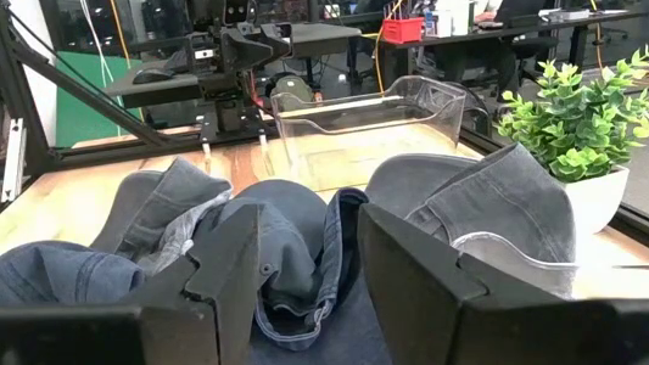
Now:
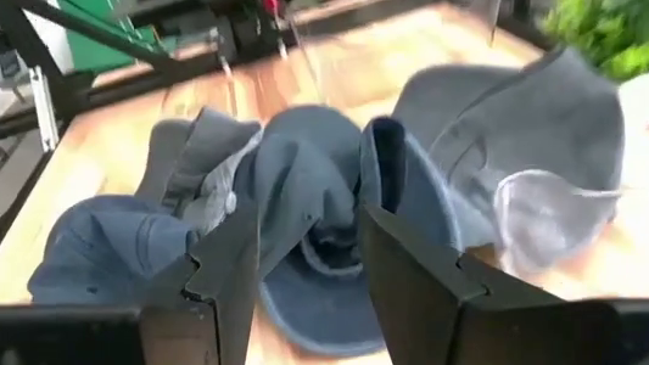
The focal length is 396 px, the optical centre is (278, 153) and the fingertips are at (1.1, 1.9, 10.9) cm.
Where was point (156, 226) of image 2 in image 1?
[103, 263]
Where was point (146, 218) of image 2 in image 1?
[94, 255]
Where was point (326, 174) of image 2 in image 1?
[290, 231]
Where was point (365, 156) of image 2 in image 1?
[330, 223]
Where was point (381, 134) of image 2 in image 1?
[347, 207]
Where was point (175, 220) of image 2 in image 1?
[125, 259]
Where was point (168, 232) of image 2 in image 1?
[114, 270]
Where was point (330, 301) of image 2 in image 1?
out of view
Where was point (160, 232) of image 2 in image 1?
[105, 270]
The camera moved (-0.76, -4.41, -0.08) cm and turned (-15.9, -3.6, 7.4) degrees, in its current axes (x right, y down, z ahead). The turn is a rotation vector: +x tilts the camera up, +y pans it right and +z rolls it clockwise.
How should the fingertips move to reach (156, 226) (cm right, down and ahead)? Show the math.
In image 1: (103, 263)
Lens distortion: small
With the camera's turn undone = (103, 263) rotated by (15.9, 3.6, -7.4) degrees = (146, 168)
Shift in y = 168 − 226 = -58 px
Pixels from centre = 168 − 153 = 15 px
Depth = (focal length × move down − pixels from centre × move ahead) ÷ shift = (396 × (-4.41) − 15 × (-0.08)) ÷ (-58) = (-1746.36 − (-1.2)) ÷ (-58) = -1745.16 ÷ (-58) = 30.1 cm
Right of the camera ≈ -9.4 cm
Down from the camera ≈ 5.7 cm
From the fingertips = (right, down, depth) − fingertips = (-9.4, 5.7, 30.1) − (1.1, 1.9, 10.9) = (-10.5, 3.8, 19.2) cm
Would the fingertips close on that exact spot? no
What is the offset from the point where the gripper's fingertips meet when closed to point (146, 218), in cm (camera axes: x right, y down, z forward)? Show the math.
In image 1: (94, 255)
Lens distortion: small
With the camera's turn undone = (94, 255) rotated by (15.9, 3.6, -7.4) degrees = (137, 162)
Shift in y = 162 − 218 = -56 px
Pixels from centre = 162 − 153 = 9 px
Depth = (focal length × move down − pixels from centre × move ahead) ÷ shift = (396 × (-4.41) − 9 × (-0.08)) ÷ (-56) = (-1746.36 − (-0.72)) ÷ (-56) = -1745.64 ÷ (-56) = 31.2 cm
Right of the camera = (x − centre x) × depth ÷ focal length = (146 − 278) × 31.2 ÷ 396 = -10.4 cm
Down from the camera = (y − centre y) × depth ÷ focal length = (218 − 153) × 31.2 ÷ 396 = 5.1 cm
From the fingertips = (right, down, depth) − fingertips = (-10.4, 5.1, 31.2) − (1.1, 1.9, 10.9) = (-11.5, 3.2, 20.3) cm
Would the fingertips close on that exact spot? no
